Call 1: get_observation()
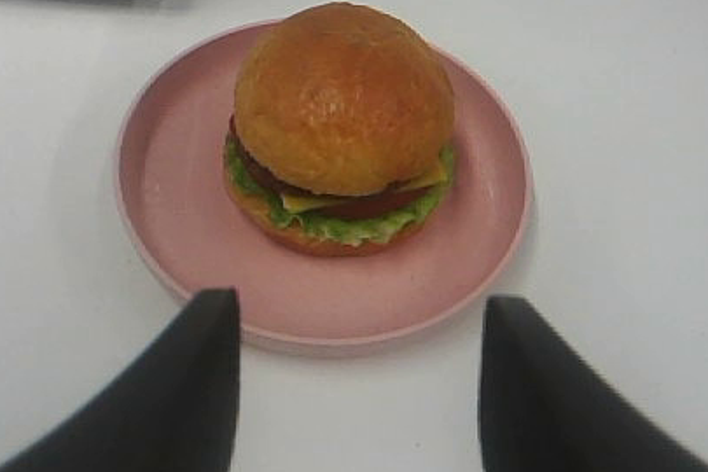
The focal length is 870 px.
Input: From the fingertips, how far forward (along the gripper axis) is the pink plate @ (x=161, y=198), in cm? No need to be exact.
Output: about 29 centimeters
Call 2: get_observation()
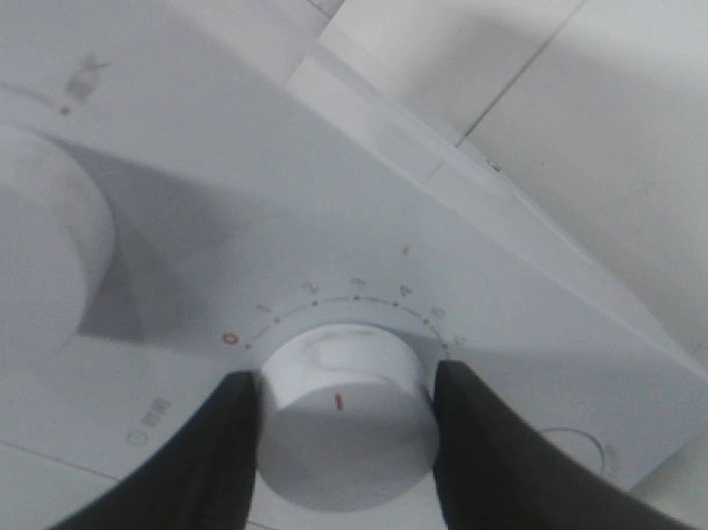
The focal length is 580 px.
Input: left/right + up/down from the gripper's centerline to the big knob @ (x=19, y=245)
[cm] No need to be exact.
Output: 5 centimeters left, 4 centimeters up
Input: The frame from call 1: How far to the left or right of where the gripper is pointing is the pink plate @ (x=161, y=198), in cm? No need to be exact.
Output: 10 centimeters left
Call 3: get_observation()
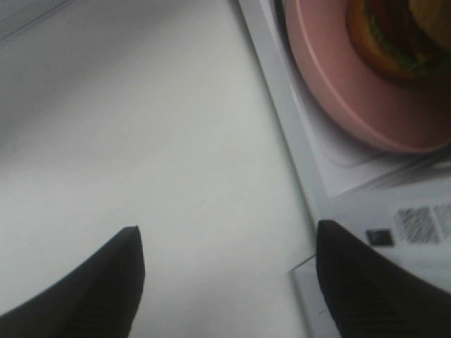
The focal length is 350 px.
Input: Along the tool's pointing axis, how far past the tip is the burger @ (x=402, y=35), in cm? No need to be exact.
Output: about 20 centimeters
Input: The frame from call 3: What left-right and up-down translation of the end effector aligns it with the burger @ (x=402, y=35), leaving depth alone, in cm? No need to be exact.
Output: 15 centimeters right, 6 centimeters up
